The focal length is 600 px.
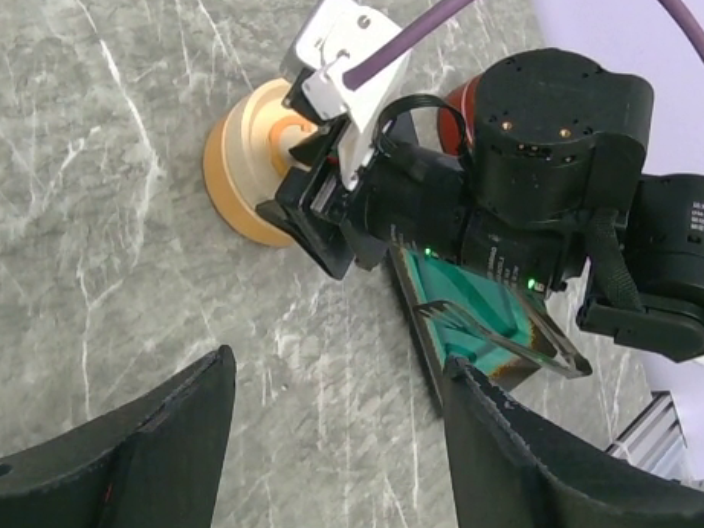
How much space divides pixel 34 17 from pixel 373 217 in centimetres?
27.2

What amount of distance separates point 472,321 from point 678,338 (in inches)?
13.35

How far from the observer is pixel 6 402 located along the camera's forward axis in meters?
0.345

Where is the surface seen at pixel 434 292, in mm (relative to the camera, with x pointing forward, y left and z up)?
(585, -81, -28)

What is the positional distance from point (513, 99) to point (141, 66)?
31.1cm

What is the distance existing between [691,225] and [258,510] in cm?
33.9

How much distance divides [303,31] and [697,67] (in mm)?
718

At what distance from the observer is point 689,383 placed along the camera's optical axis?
34.45 inches

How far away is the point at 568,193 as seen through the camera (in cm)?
25.1

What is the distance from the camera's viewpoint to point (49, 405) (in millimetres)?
359

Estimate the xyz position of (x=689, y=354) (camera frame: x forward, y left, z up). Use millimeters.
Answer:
(274, -158, -43)

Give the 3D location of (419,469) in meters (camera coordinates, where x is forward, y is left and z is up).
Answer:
(0.538, -0.062, -0.188)

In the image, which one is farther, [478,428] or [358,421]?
[358,421]

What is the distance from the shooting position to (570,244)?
0.934 feet

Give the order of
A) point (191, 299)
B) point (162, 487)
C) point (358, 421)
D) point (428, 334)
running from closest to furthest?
1. point (162, 487)
2. point (191, 299)
3. point (358, 421)
4. point (428, 334)

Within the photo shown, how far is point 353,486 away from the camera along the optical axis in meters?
0.488

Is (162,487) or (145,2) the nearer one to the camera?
(162,487)

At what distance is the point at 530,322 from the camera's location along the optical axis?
0.665 meters

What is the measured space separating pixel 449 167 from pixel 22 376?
0.906 feet

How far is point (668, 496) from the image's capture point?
6.4cm

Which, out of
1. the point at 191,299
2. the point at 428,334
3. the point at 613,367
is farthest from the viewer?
the point at 613,367

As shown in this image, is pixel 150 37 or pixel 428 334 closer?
pixel 150 37

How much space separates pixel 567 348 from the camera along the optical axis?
666mm
